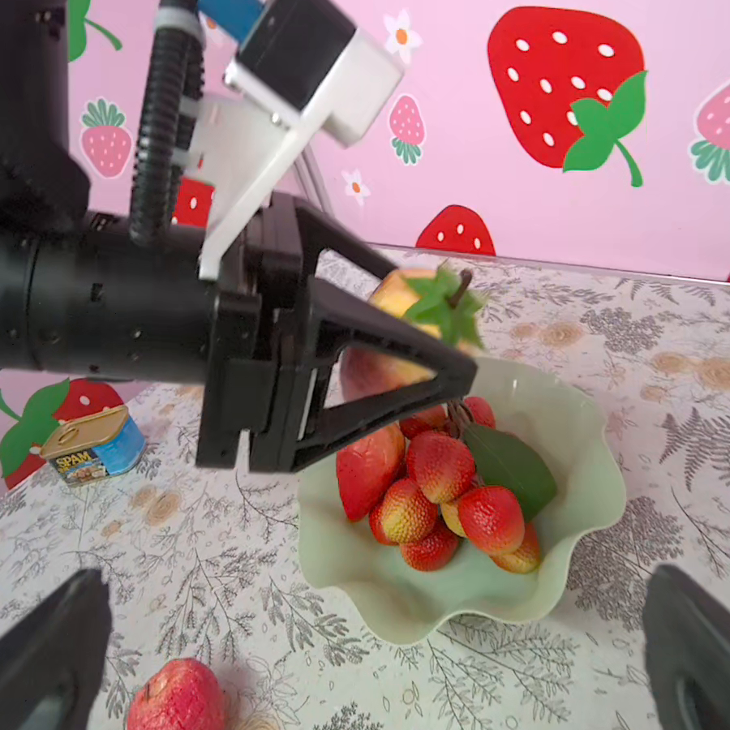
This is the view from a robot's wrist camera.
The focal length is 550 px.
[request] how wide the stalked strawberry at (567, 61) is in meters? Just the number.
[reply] 0.162
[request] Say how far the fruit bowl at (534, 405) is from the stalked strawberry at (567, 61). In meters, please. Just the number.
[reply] 0.350
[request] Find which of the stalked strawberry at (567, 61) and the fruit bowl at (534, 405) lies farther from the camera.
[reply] stalked strawberry
